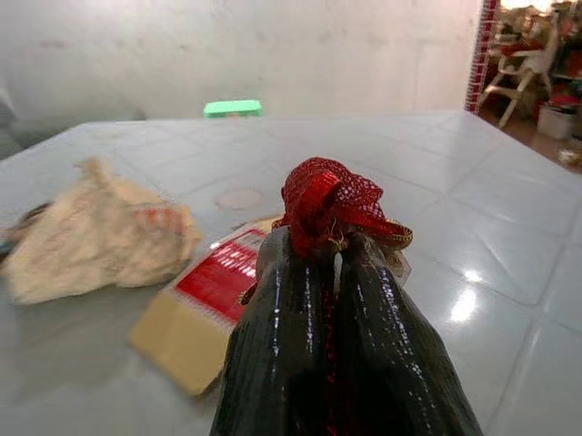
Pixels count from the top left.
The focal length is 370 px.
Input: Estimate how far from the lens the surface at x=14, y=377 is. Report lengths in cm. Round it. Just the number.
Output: 20
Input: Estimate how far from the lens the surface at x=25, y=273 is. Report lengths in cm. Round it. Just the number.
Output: 22
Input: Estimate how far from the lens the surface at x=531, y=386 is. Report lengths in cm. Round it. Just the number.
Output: 18
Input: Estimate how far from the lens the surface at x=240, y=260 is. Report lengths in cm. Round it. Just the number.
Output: 24
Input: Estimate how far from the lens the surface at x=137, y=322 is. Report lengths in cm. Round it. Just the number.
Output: 22
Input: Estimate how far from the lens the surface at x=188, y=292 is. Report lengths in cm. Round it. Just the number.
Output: 23
